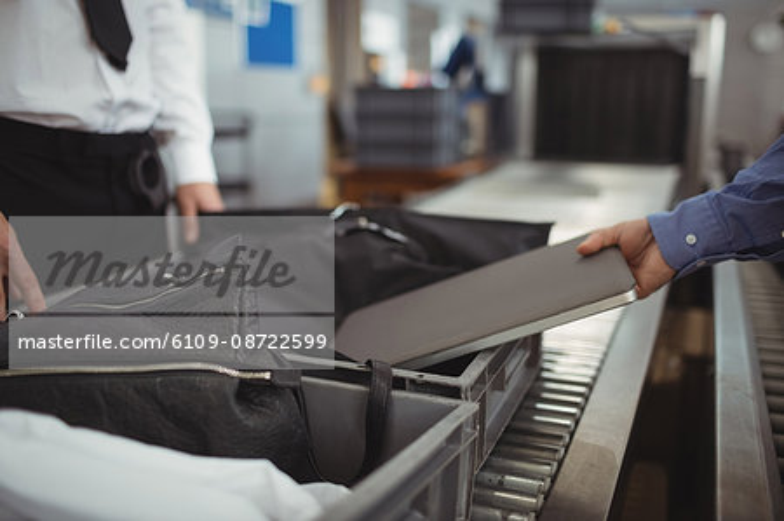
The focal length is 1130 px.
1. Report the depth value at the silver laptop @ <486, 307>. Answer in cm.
113.6 cm
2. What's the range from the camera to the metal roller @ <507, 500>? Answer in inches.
40.7 in
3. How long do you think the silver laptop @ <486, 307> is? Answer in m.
0.307 m
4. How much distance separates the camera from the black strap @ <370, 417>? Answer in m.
0.969 m
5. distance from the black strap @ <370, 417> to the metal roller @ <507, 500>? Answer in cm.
16.5 cm
